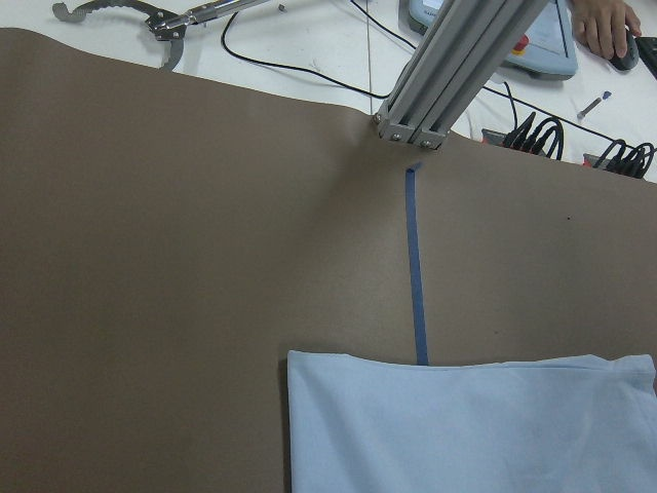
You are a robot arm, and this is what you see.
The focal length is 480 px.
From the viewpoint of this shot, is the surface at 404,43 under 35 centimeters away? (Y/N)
N
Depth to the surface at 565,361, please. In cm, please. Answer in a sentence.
The surface at 565,361 sits about 42.2 centimeters away.
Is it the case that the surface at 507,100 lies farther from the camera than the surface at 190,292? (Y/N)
Y
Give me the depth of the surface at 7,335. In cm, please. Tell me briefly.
Around 30.4 centimeters.
